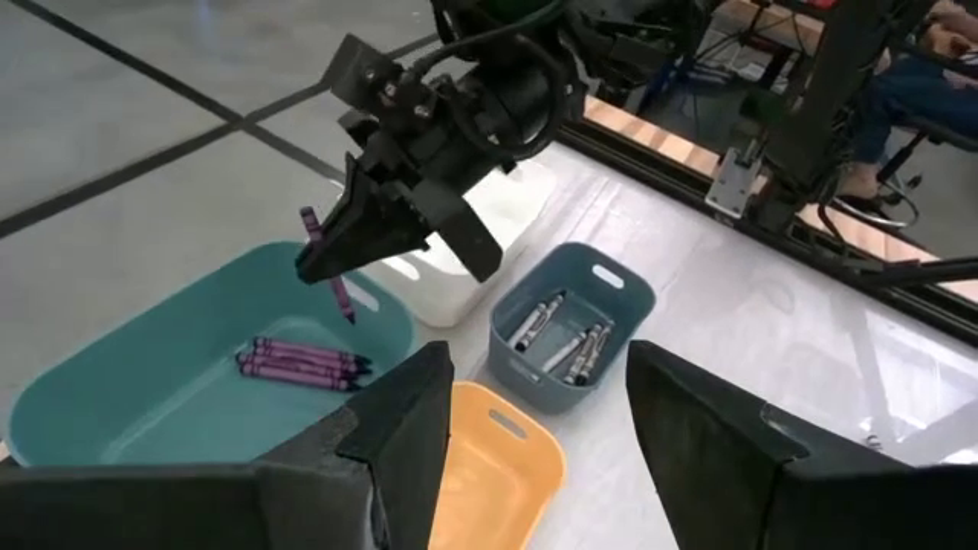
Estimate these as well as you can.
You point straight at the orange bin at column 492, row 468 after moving 0.011 m to the left and 0.202 m down.
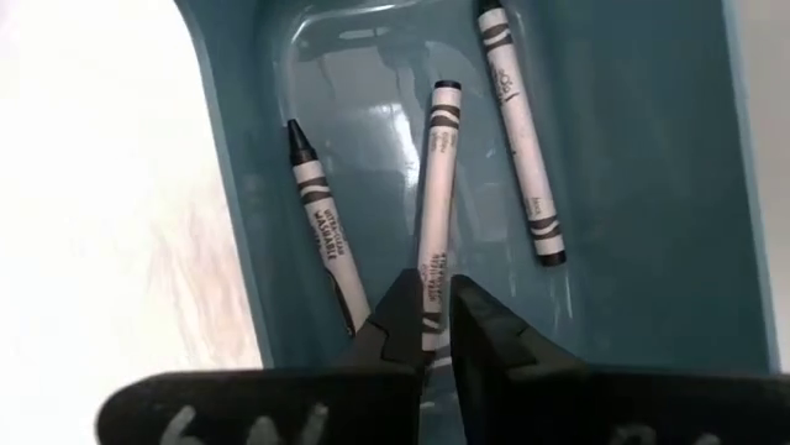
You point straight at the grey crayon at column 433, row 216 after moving 0.001 m to the left and 0.017 m up.
